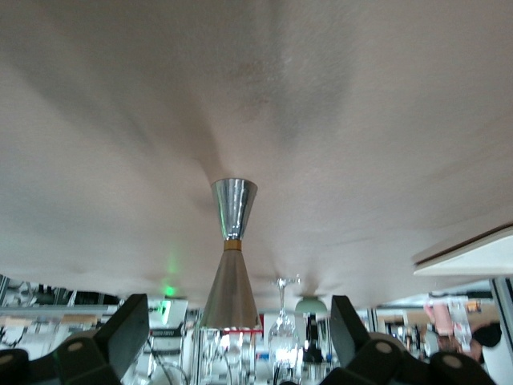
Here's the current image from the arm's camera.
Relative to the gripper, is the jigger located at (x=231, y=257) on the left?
Yes
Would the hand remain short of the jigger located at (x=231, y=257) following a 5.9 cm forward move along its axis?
Yes
